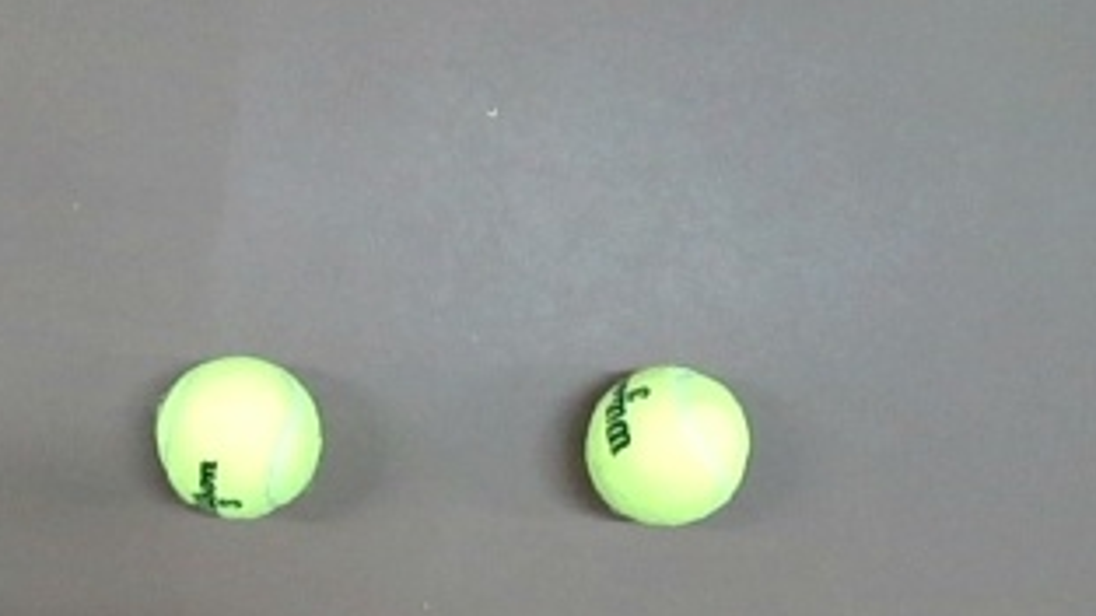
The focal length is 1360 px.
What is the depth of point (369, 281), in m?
0.59
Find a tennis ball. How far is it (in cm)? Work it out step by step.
Pixel: (239, 421)
Endpoints: (155, 437), (320, 437)
Apparent size = 320 - 155 = 165 px
Real size ≈ 6.6 cm
Depth = focal length * real size / apparent size = 1360 * 6.6 / 165 = 54.4 cm
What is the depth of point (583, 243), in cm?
59.3
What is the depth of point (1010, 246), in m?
0.60
